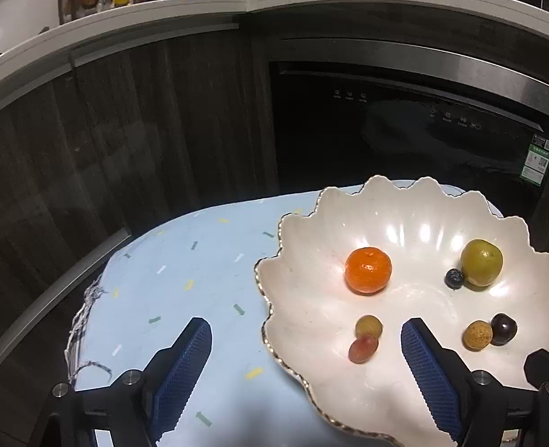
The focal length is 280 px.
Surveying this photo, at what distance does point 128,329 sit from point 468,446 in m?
0.293

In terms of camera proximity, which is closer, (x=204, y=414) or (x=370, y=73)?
(x=204, y=414)

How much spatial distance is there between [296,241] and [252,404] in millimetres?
149

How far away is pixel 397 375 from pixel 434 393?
137 mm

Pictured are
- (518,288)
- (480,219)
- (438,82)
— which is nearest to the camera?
(518,288)

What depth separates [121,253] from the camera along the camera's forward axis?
0.342m

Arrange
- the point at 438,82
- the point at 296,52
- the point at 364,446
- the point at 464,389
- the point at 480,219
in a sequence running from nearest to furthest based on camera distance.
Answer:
the point at 464,389, the point at 364,446, the point at 480,219, the point at 438,82, the point at 296,52

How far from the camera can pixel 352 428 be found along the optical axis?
0.358ft

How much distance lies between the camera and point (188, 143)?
534 mm

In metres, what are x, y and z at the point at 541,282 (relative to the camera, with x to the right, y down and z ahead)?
(0.256, 0.050, 0.171)

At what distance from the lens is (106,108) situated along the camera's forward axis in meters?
0.373

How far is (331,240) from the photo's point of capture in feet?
0.914

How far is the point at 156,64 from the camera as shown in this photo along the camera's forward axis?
0.408 meters

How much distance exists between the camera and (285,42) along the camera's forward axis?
19.52 inches

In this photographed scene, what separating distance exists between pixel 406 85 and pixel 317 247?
34.5 cm

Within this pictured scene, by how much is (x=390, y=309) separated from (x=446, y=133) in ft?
1.126

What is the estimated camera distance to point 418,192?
0.942ft

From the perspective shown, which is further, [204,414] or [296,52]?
[296,52]

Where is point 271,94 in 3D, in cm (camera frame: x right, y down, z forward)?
(-1.4, -30.0, 60.1)

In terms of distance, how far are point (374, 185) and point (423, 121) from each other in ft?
0.768

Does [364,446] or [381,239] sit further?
[381,239]

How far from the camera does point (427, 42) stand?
1.080 feet

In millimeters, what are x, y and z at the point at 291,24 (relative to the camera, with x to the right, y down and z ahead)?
(23, -408, 463)
